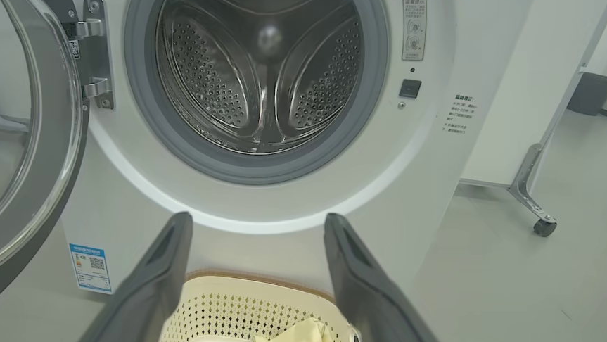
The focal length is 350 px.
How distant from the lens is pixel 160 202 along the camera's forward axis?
1.653ft

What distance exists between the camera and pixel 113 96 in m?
0.44

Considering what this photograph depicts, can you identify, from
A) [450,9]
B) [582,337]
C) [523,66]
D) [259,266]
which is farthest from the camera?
[523,66]

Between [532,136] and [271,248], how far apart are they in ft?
3.36

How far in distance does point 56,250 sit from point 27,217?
526mm

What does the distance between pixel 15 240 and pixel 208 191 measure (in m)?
0.28

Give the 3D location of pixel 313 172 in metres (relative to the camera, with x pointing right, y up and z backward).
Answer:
(0.013, -0.003, -0.503)

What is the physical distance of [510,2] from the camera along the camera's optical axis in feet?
1.28

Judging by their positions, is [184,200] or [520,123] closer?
[184,200]

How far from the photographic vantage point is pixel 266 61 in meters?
0.46

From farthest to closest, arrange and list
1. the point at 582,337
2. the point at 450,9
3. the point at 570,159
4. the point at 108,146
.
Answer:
the point at 570,159 > the point at 582,337 > the point at 108,146 > the point at 450,9

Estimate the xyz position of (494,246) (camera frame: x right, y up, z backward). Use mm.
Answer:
(526, -211, -1037)

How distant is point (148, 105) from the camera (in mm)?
448

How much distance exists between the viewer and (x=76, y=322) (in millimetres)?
561

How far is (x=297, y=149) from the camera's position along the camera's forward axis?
494 mm

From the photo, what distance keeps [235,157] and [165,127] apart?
0.11 metres

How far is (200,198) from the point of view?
1.709 feet

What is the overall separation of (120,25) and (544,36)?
3.634ft

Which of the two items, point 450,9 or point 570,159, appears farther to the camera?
point 570,159

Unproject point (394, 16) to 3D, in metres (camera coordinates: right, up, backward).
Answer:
(0.102, 0.175, -0.409)

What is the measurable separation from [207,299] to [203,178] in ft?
0.70

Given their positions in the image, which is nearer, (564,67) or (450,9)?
(450,9)

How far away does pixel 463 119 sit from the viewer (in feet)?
1.47
